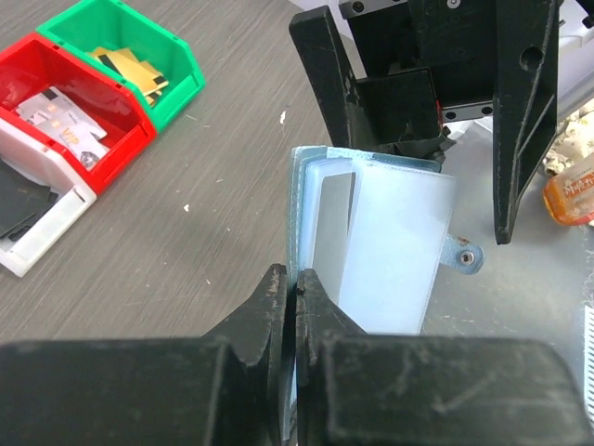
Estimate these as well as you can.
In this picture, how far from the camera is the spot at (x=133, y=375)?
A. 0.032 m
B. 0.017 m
A
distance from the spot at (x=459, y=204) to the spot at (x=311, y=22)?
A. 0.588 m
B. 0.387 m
A
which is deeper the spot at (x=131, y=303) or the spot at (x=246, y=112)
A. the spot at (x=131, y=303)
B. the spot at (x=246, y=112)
B
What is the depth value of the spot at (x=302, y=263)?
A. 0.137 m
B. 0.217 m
A
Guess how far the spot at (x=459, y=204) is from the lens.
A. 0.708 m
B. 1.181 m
A
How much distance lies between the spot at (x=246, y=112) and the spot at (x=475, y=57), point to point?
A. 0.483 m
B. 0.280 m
A
